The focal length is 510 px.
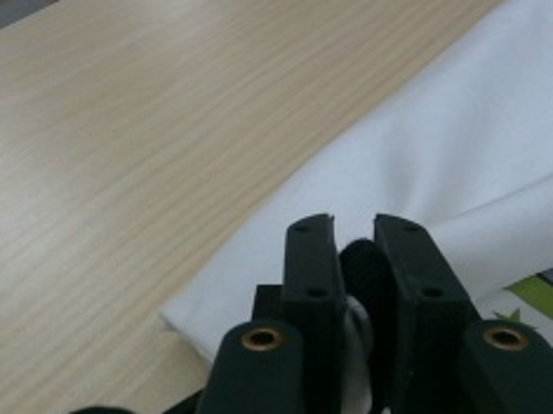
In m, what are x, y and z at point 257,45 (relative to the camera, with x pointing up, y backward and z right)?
(0.098, -0.316, -0.011)

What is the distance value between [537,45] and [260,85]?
0.461ft

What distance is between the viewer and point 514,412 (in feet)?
0.178

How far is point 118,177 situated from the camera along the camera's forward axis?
25.2cm

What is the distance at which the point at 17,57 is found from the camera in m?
0.362

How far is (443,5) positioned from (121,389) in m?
0.279

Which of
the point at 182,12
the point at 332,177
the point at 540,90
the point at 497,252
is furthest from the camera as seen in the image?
the point at 182,12

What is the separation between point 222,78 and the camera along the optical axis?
0.298 metres

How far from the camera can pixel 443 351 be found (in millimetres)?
75

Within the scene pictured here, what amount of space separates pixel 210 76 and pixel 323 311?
0.812 feet

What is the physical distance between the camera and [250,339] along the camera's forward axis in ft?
0.239

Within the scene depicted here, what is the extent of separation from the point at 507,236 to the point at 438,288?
8.3 cm

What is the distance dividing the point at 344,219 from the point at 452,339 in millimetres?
100

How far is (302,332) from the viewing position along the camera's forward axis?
76mm

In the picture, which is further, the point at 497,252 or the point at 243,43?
the point at 243,43

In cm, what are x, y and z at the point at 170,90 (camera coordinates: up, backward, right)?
(6.6, -29.8, -6.0)

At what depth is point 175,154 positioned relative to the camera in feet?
0.842

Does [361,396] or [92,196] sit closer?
[361,396]

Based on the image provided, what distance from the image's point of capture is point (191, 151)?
25.6 centimetres

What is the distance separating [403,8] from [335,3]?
4.6 cm

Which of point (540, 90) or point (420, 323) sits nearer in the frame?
point (420, 323)

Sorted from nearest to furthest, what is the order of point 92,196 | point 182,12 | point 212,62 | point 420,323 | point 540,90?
point 420,323 → point 540,90 → point 92,196 → point 212,62 → point 182,12

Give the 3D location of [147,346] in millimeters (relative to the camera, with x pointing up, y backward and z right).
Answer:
(-50, -183, -46)
